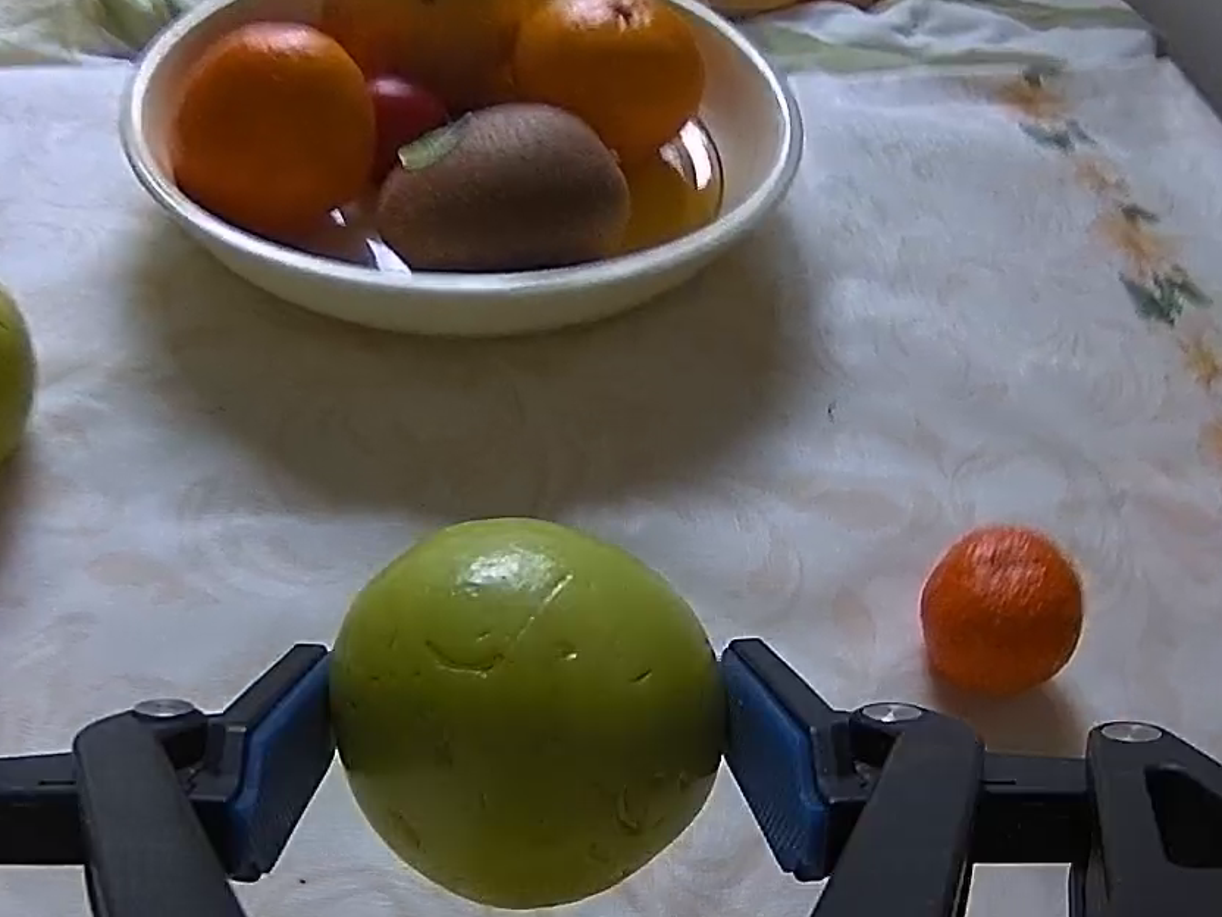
<question>Give the pixel coordinates of a kiwi.</question>
<answer>(508, 185)</answer>
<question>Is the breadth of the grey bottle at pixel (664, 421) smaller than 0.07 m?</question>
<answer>Not in frame</answer>
<question>What's the depth of the loose mandarin in this frame in meters? Number only.</question>
<answer>0.202</answer>
<question>Where in the image can you see a cream bowl?</question>
<answer>(758, 127)</answer>
<question>Estimate how far from the lens the green apple at pixel (526, 707) is. I need it in meters. Number only.</question>
<answer>0.121</answer>
